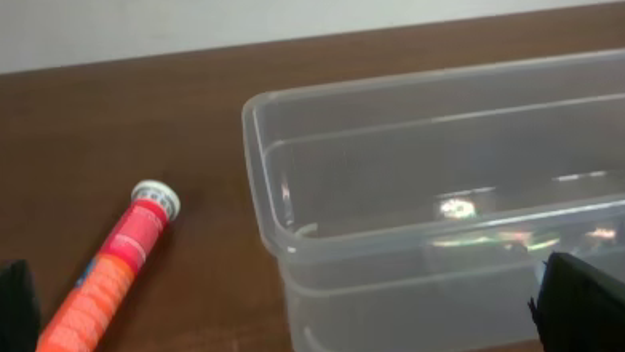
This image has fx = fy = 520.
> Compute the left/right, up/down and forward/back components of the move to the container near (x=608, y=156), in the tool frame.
Move 229 mm right, 128 mm down and 248 mm forward.
